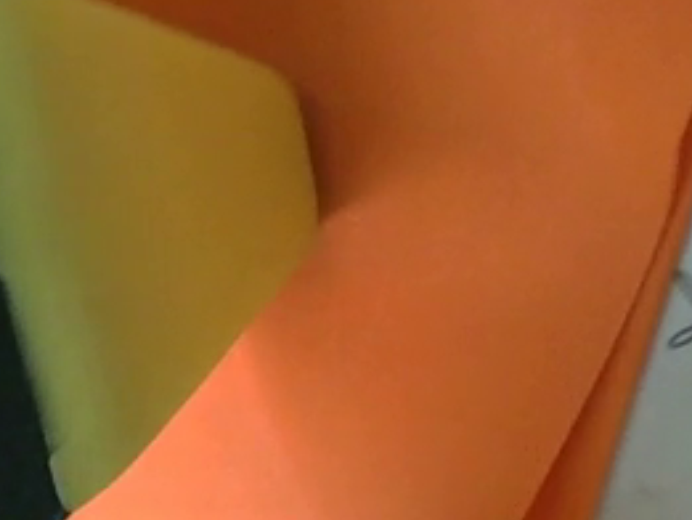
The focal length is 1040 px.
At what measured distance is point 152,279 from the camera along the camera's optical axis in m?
0.073

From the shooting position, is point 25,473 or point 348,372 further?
point 348,372

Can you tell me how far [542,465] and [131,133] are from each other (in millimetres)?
46

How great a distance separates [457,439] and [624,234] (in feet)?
0.081

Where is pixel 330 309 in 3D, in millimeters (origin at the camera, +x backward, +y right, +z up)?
(-100, -1, -5)

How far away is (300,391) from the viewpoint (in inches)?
4.06

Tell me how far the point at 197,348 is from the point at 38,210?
1.7cm

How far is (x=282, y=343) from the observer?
10.3 cm

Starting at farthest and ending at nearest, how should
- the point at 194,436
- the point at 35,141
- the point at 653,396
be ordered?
the point at 194,436 → the point at 653,396 → the point at 35,141

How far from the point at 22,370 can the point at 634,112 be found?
4.9 cm

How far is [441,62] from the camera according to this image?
89mm

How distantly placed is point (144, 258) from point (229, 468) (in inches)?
1.75

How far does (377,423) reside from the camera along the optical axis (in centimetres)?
9.9

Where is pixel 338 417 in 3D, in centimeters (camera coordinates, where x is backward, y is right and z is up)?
(-10.1, -0.1, -1.6)

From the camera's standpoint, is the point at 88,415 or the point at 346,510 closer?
the point at 88,415

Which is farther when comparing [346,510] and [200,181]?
[346,510]

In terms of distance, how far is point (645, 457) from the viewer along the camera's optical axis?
0.087m

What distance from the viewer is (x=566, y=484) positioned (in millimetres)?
91

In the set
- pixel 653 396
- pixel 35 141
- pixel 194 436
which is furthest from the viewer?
pixel 194 436

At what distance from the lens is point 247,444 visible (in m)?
0.108

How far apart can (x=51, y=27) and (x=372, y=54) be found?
0.034m

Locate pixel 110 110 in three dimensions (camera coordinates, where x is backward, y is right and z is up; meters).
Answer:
(-0.070, -0.015, 0.010)

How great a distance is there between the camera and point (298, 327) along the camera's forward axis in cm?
10.2
